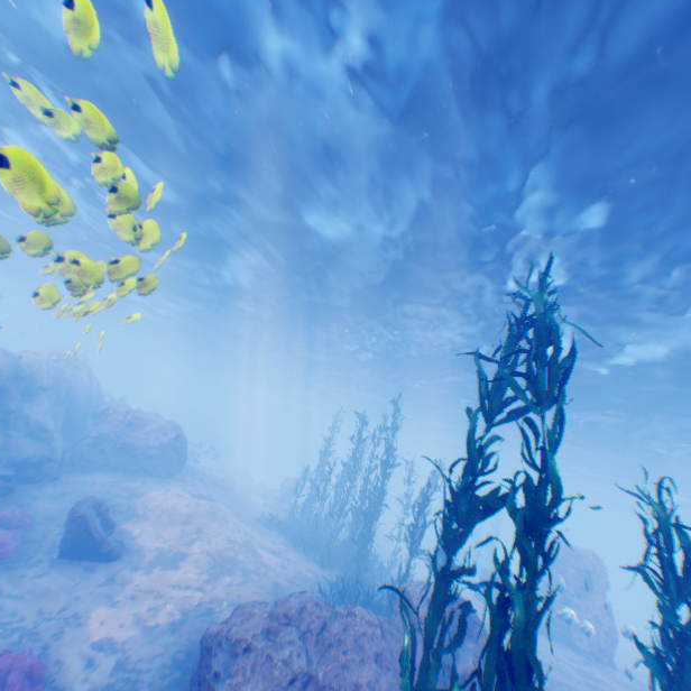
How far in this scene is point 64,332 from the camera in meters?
70.2

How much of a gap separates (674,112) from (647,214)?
9.68 feet

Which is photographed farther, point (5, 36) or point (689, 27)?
point (5, 36)

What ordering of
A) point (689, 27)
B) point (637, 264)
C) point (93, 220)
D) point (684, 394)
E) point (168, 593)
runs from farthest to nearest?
point (93, 220) > point (684, 394) > point (637, 264) > point (168, 593) > point (689, 27)

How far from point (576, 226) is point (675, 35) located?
494 cm

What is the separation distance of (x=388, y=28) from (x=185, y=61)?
6121mm

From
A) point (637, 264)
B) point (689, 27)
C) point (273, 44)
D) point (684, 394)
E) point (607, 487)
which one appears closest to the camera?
point (689, 27)

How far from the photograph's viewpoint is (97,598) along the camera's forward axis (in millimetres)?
9389

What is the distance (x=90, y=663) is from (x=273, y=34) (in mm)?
15033

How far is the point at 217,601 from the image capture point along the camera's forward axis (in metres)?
9.90

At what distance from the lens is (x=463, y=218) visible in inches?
481

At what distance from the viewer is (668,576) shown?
4.65 m

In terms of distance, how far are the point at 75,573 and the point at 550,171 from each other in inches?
683

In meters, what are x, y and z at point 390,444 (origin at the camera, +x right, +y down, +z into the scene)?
(2.02, 4.38, 15.77)

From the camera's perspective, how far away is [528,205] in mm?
10956

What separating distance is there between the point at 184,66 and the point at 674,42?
11806mm

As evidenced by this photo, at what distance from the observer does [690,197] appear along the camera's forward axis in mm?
9164

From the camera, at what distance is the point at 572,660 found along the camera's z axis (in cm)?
1431

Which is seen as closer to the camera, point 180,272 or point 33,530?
point 33,530

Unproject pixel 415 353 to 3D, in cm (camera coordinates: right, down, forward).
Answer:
(472, 56, 2400)

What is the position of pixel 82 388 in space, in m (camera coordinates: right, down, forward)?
(-14.96, 2.46, 20.61)

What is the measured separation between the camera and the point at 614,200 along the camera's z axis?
32.5 feet

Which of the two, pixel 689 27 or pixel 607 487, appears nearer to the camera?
pixel 689 27
